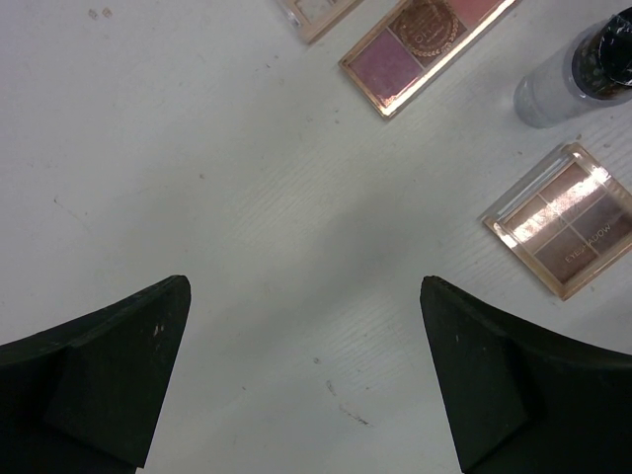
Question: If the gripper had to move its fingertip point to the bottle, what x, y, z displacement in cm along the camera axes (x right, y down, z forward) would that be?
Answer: (11.3, -8.2, 0.4)

